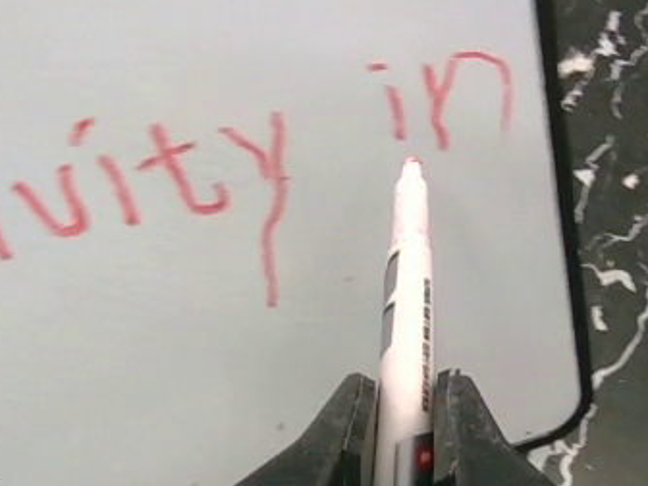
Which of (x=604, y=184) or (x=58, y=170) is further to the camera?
(x=604, y=184)

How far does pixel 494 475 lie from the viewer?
9.3 cm

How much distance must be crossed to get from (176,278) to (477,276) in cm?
9.1

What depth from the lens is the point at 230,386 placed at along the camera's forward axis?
27.1 cm

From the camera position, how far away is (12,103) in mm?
223

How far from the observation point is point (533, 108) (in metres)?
0.235

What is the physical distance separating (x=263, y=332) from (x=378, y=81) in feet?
0.281

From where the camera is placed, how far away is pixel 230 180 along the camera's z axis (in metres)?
0.238

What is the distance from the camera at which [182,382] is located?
26.8 cm

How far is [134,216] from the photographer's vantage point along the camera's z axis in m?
0.240

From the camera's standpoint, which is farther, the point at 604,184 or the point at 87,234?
the point at 604,184

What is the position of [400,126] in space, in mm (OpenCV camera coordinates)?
(22, -32, 234)

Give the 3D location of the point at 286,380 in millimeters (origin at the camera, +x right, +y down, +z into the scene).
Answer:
(-11, 45, 272)

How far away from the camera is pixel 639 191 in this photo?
0.362 metres

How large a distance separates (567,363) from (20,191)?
17.9 centimetres

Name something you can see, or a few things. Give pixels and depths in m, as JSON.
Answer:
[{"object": "white marker", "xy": [407, 286], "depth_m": 0.155}]

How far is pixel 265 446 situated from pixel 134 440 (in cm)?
4.2

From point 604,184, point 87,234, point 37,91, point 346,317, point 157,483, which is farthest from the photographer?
point 604,184
